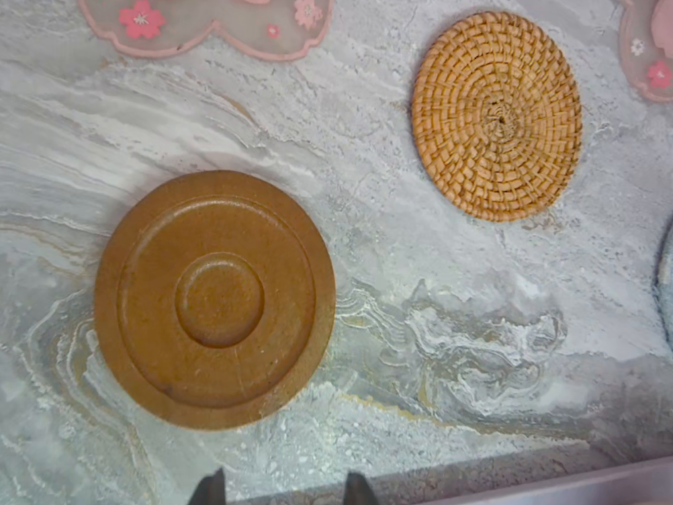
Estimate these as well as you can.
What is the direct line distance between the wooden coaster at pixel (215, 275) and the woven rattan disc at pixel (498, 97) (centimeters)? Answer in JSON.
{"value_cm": 17.8}
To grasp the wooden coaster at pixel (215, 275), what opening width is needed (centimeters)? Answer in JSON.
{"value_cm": 10.8}
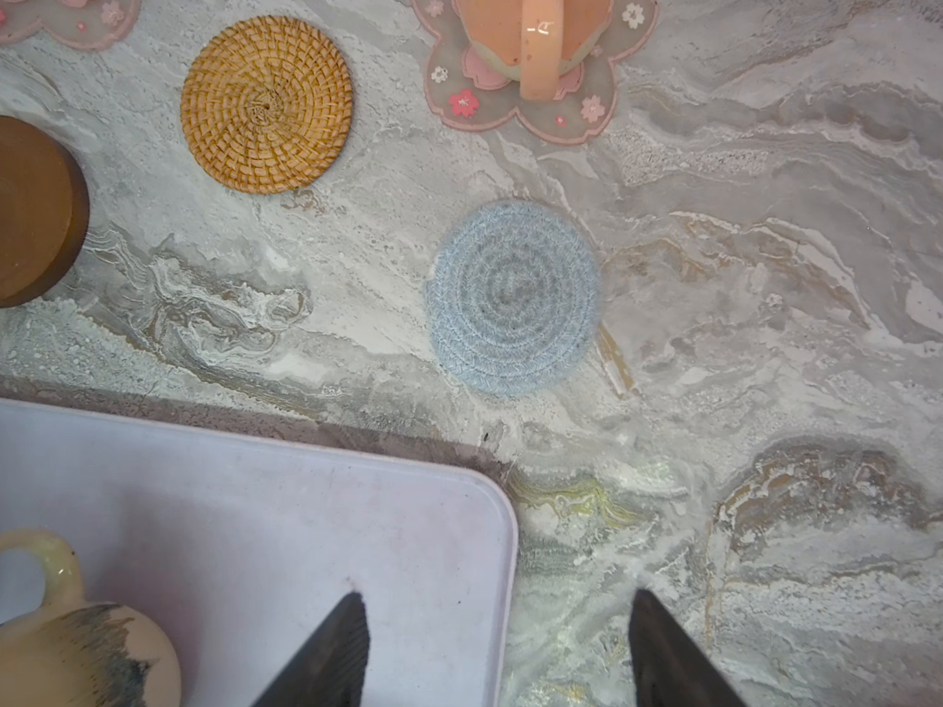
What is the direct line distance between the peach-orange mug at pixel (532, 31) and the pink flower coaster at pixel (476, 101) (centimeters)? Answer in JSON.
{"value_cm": 9.3}
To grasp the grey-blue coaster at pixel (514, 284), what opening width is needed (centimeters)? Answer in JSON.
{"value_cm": 10.1}
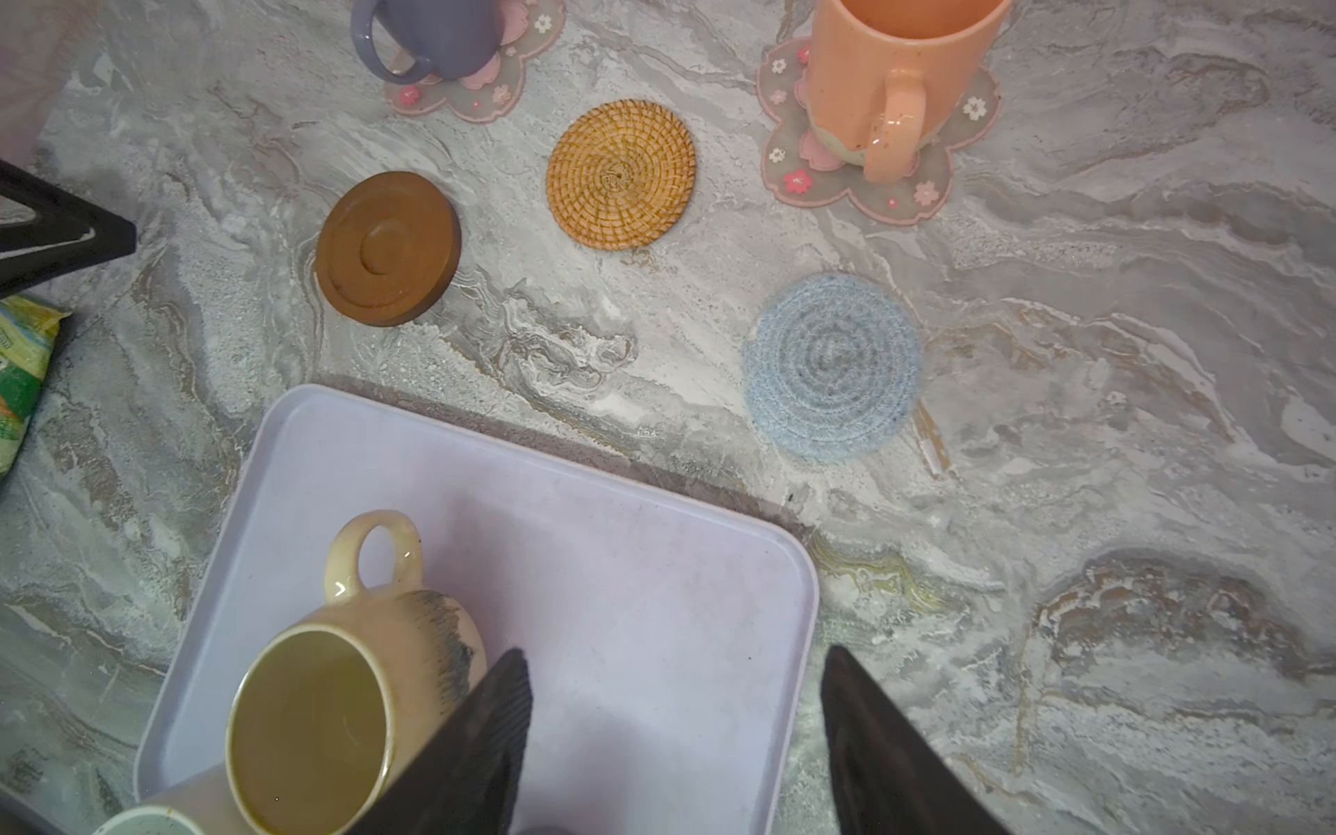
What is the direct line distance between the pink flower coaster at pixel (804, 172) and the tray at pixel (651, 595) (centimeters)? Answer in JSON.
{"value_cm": 27.2}
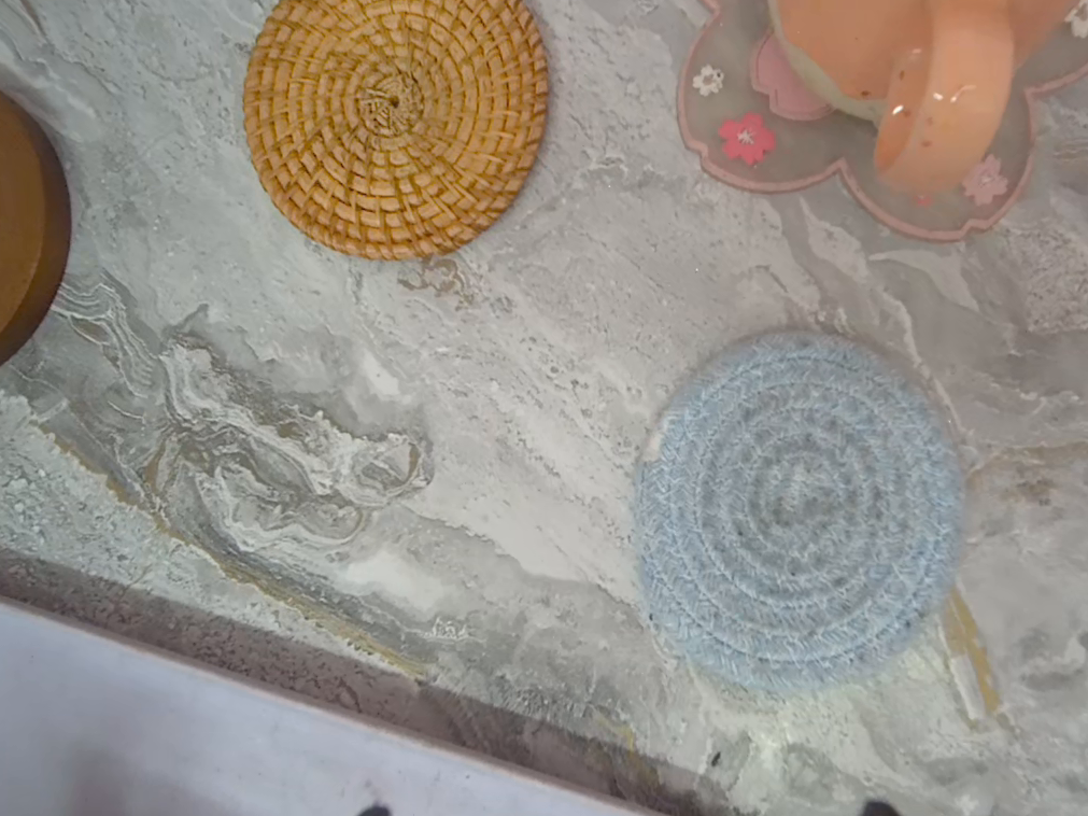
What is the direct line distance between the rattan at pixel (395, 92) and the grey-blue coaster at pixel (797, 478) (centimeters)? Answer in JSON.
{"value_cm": 18.4}
